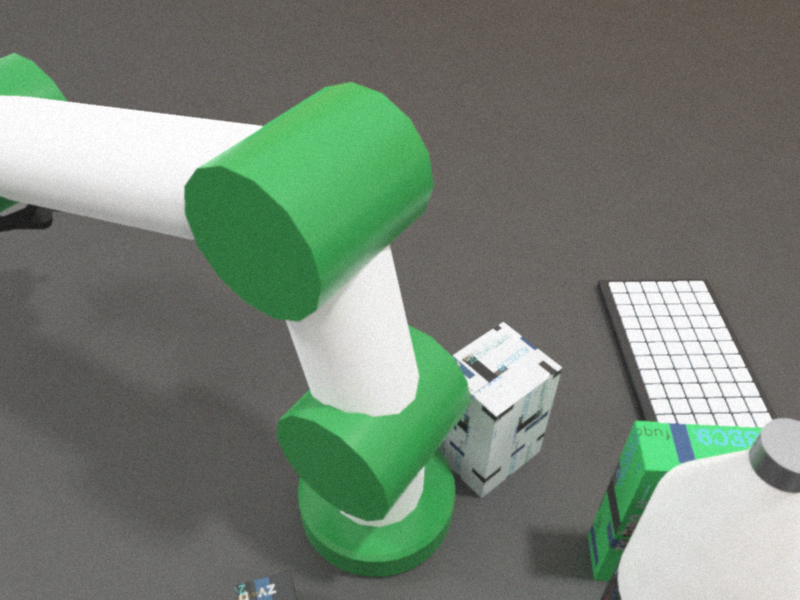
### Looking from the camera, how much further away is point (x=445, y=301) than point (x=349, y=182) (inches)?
17.2

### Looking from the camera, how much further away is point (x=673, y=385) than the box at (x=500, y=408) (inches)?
6.2

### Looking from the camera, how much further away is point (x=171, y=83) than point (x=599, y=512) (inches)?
23.8

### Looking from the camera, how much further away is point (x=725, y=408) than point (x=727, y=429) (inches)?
8.0

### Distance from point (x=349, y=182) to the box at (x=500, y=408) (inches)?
10.0

